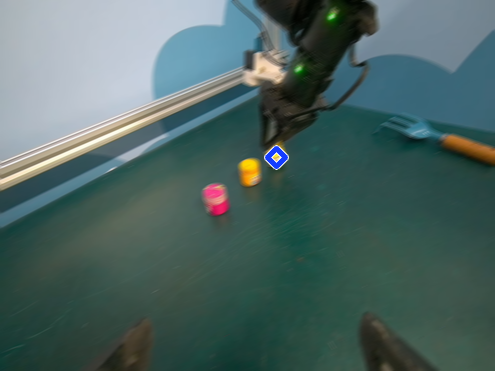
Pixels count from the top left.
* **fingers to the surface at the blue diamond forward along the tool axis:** 0.305 metres
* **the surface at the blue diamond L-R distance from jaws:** right by 0.043 metres
